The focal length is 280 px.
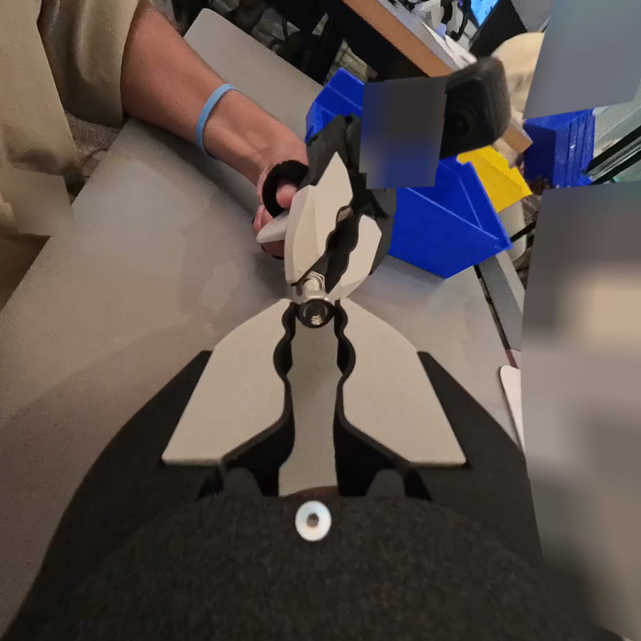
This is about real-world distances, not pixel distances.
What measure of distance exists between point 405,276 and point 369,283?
0.08 meters

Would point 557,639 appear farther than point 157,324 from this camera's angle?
No

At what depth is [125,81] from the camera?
260 millimetres

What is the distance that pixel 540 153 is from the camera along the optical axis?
123.0cm

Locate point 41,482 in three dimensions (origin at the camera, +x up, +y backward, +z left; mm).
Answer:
(-87, -150, 151)

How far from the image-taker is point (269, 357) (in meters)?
0.09

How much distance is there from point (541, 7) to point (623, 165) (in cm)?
98.0

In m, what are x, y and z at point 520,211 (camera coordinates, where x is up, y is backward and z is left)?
(0.508, -1.355, -0.935)

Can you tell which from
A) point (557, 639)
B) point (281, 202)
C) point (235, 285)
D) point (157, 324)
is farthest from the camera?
point (235, 285)

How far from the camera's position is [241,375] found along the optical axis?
84mm

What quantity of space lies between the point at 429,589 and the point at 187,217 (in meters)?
0.31

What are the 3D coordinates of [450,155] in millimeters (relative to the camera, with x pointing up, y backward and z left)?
(114, -201, -90)

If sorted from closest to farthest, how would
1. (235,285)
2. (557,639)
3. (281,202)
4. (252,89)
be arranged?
(557,639), (281,202), (235,285), (252,89)

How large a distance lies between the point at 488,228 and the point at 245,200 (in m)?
0.37

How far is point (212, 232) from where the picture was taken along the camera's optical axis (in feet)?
0.93

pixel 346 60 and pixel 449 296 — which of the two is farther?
pixel 346 60

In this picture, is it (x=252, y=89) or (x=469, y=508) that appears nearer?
(x=469, y=508)

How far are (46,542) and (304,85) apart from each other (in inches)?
28.37

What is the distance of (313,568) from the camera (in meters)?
0.04

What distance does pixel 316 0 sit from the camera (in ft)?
1.88

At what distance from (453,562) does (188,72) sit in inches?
14.55

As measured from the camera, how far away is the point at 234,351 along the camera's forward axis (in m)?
0.09

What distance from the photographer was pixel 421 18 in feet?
2.55
